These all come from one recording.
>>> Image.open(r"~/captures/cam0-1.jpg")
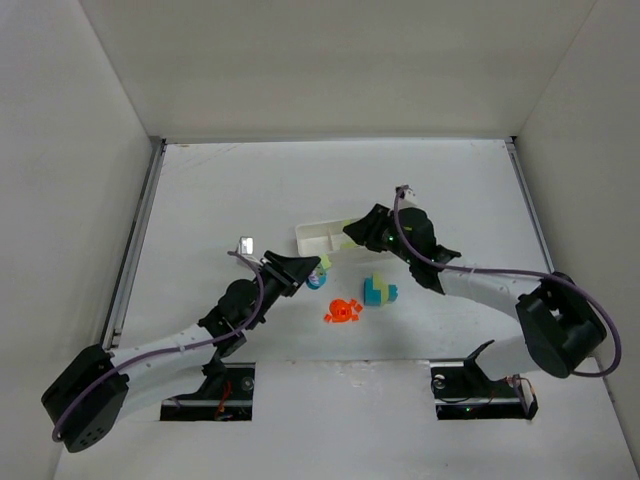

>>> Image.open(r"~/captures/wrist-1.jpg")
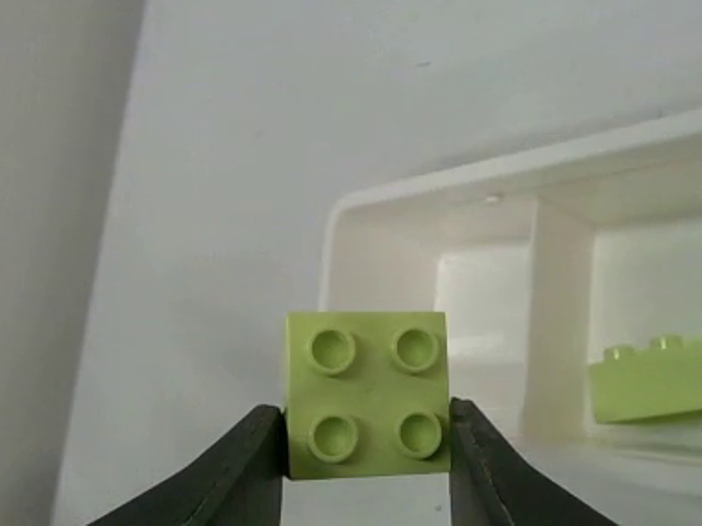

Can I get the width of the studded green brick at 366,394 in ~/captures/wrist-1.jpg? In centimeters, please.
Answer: 3.1
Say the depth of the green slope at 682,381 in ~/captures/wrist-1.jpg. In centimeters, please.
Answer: 20.6
